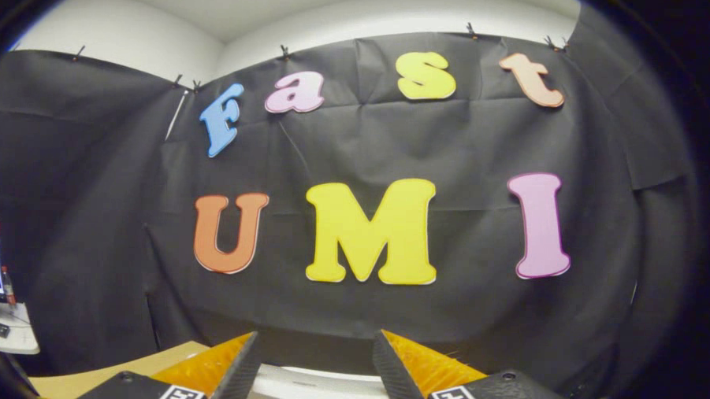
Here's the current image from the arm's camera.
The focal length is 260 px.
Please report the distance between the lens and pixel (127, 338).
0.535 meters
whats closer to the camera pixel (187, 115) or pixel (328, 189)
pixel (328, 189)
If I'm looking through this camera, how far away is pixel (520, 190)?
0.538 meters
